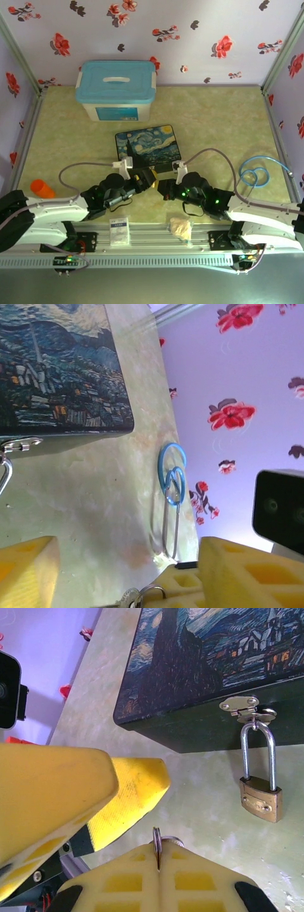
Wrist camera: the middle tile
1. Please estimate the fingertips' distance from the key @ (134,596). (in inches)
1.4
